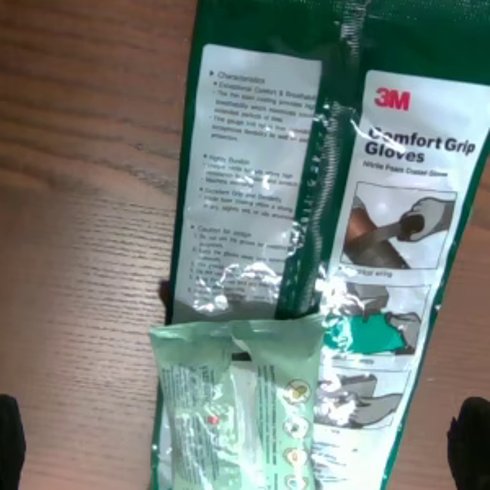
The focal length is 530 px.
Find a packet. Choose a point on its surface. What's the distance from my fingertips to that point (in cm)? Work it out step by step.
Where the fingertips would meet: pixel (227, 426), depth ≈ 9.5 cm
Packet: pixel (237, 366), depth ≈ 24.9 cm
Forward = object depth - fingertip depth = 24.9 - 9.5 = 15.4 cm
Right of the fingertips ≈ 0.3 cm
Down from the fingertips ≈ 2.6 cm
Straight-line distance = √(forward² + right² + down²) = √(15.4² + 0.3² + 2.6²) = 15.6 cm
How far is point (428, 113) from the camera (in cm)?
22.9
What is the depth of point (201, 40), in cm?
22.3
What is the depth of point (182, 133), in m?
0.24
